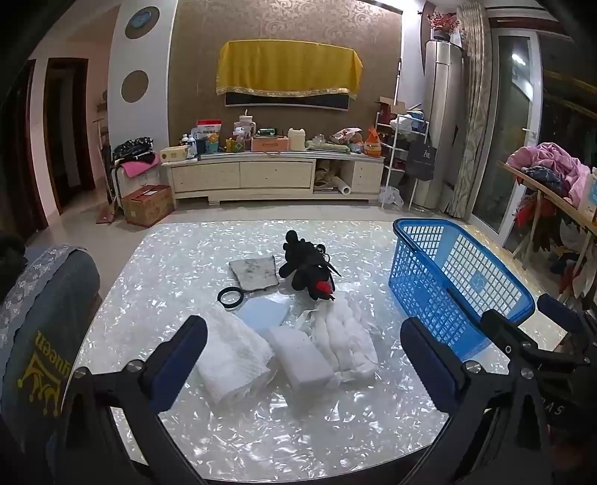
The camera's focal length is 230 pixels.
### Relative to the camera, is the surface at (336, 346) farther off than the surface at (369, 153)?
No

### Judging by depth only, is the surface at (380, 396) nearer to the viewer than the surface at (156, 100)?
Yes

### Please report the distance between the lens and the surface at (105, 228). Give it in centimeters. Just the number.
134

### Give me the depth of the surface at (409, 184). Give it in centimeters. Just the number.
191

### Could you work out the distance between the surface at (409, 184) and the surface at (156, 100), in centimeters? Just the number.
244

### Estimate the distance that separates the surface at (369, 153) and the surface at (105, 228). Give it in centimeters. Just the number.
224

